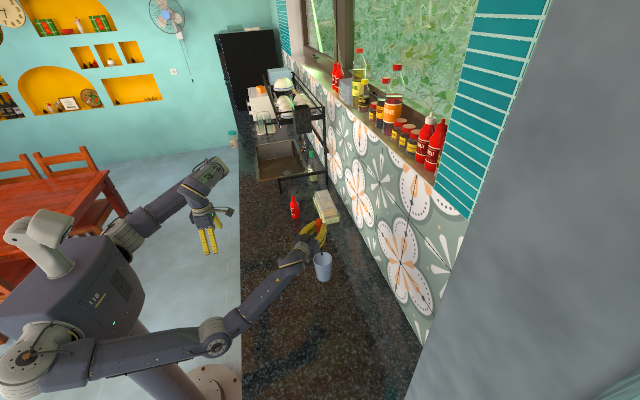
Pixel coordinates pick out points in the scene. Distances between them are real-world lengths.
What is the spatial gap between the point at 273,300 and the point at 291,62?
264.5 centimetres

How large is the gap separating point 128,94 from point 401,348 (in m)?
4.976

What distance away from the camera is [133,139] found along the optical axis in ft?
14.255

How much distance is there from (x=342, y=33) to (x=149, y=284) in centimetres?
257.6

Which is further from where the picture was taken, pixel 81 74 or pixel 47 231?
pixel 81 74

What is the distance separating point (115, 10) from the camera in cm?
342.7

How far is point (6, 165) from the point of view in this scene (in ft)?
8.012

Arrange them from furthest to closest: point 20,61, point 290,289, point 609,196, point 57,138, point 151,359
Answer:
point 57,138 → point 20,61 → point 290,289 → point 151,359 → point 609,196

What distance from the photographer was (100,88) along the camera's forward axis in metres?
3.853

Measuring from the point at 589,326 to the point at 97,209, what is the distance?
3.416 m

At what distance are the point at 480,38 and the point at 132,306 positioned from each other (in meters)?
1.308

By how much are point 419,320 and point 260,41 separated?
11.537 feet

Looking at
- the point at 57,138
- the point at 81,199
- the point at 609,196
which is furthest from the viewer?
the point at 57,138

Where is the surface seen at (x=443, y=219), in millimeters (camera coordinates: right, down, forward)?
(353, 56, 765)

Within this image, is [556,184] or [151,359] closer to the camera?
[556,184]

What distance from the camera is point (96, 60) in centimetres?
366.4

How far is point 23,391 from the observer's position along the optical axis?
0.642m

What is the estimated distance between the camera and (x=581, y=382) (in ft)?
0.383

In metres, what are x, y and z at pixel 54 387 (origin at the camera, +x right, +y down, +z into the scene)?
(-0.664, 0.469, 0.669)

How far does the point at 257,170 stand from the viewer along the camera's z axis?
225.7 cm

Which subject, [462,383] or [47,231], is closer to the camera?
[462,383]

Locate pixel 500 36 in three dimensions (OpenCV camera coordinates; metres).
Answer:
(0.330, -0.299, 0.489)

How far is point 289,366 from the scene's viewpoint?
1.030 meters
